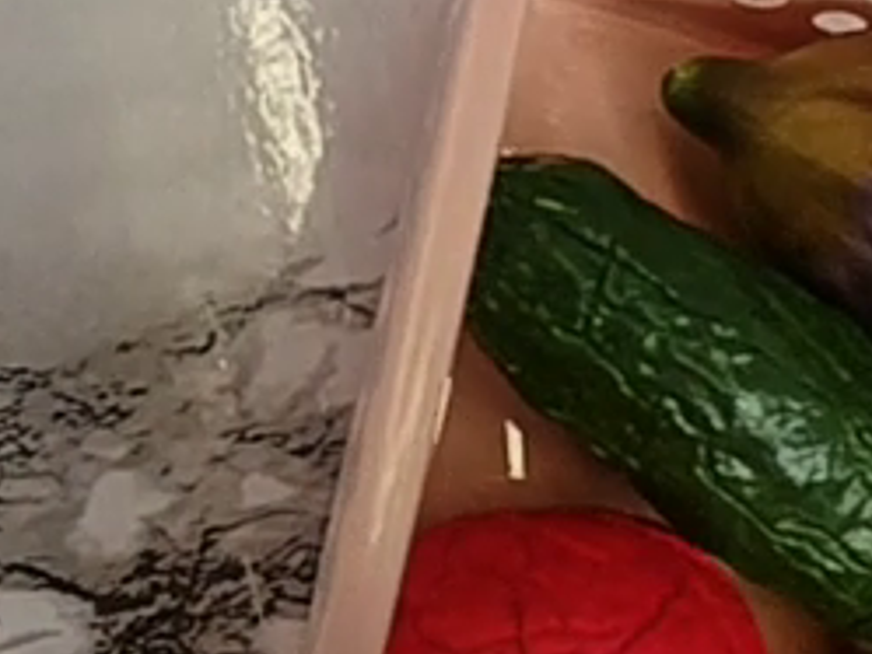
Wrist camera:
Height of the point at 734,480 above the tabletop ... 4.3 centimeters
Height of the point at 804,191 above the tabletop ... 3.7 centimeters
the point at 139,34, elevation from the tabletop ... 0.0 centimeters
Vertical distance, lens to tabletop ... 18.4 centimeters
